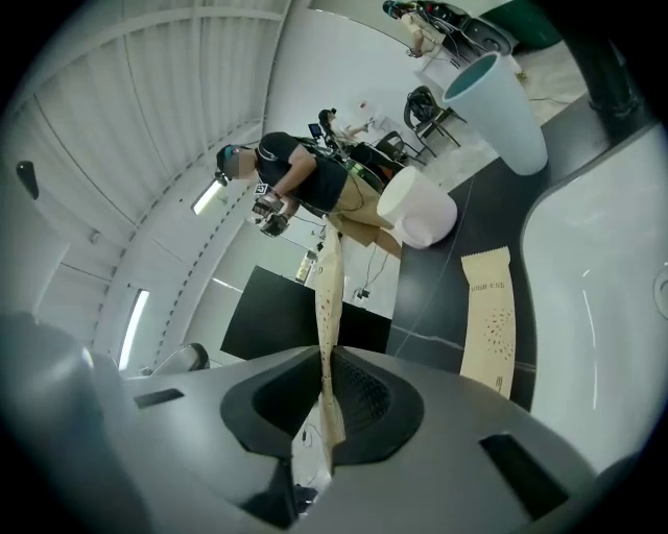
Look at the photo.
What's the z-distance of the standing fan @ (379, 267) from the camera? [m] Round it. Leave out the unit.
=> Not in view.
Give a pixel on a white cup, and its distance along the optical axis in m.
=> (418, 210), 0.2 meters
